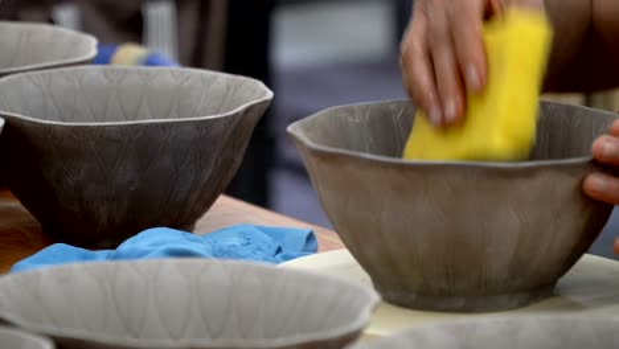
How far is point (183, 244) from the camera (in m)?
1.727
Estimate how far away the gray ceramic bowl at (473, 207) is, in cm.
158.4
